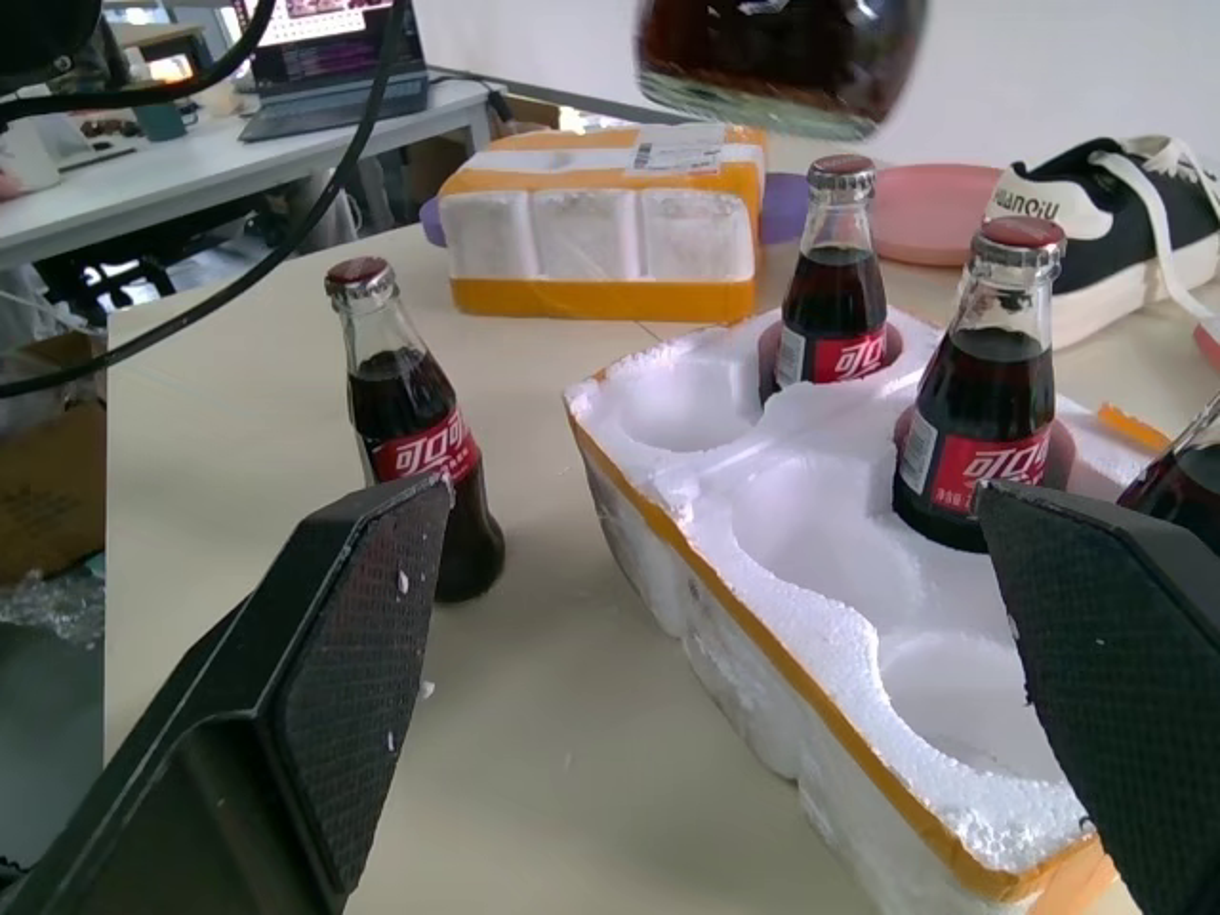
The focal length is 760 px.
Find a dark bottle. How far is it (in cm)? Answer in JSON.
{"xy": [832, 338], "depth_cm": 33.7}
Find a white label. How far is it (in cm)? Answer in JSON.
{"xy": [921, 439], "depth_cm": 28.4}
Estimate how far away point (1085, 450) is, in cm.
27.4
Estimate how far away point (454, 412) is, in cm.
33.9
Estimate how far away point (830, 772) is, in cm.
23.2
